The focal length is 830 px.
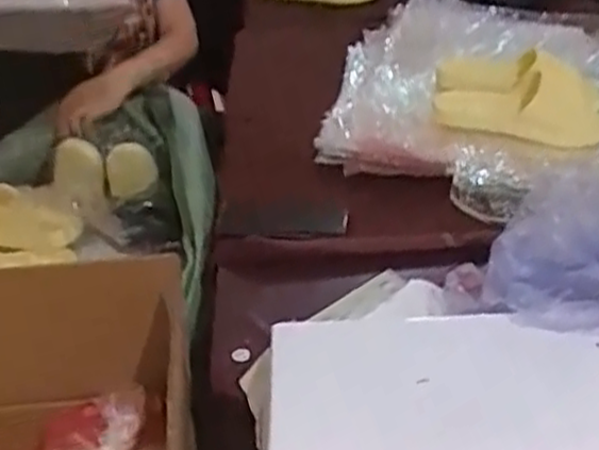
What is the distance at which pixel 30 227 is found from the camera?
116.3 cm

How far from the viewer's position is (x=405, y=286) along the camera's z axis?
35.86 inches

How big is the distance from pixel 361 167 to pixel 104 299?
1.363 feet

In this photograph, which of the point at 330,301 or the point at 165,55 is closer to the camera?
the point at 330,301

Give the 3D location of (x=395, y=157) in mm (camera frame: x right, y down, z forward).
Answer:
(131, -92, 1133)

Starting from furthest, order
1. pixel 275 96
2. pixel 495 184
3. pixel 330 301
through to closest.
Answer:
pixel 275 96, pixel 495 184, pixel 330 301

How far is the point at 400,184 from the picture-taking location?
43.82 inches

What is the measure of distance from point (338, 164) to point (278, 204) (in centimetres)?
11.5

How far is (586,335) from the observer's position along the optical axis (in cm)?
75.5

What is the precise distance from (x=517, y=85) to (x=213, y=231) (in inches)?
19.61

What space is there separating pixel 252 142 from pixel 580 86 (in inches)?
19.63

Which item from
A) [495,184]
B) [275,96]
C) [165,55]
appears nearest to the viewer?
[495,184]

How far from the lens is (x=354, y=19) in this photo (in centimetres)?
151.1

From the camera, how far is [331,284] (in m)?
0.932

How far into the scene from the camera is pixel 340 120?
1205mm

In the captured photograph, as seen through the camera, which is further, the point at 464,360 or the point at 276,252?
the point at 276,252

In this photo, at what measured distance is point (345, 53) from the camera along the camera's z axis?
1.505m

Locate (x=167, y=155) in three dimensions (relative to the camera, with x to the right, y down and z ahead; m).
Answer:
(-0.220, -0.115, 1.388)

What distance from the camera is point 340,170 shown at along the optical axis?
1173 millimetres

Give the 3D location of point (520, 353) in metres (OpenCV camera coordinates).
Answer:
(0.199, 0.116, 0.739)

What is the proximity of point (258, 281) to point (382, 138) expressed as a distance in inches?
12.88

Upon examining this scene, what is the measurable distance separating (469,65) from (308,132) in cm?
26.6

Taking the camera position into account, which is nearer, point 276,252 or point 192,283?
point 276,252
